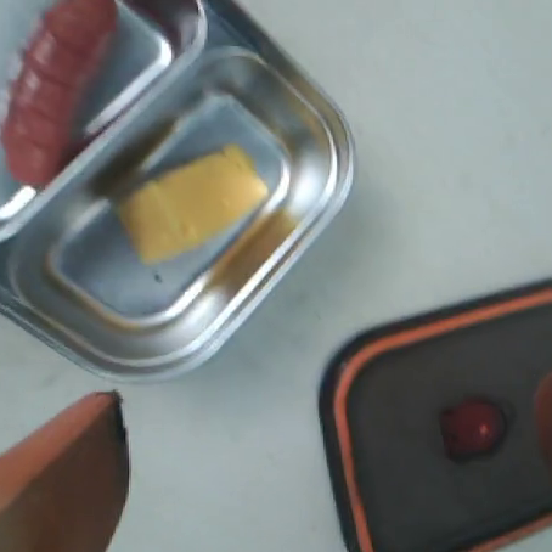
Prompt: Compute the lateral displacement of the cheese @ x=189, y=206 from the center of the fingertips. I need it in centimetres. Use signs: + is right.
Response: -6.6

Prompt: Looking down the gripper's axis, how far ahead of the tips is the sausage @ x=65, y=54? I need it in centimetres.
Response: 17.6

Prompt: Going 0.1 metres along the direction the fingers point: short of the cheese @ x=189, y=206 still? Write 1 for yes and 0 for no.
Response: 1

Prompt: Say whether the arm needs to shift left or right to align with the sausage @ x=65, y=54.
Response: left

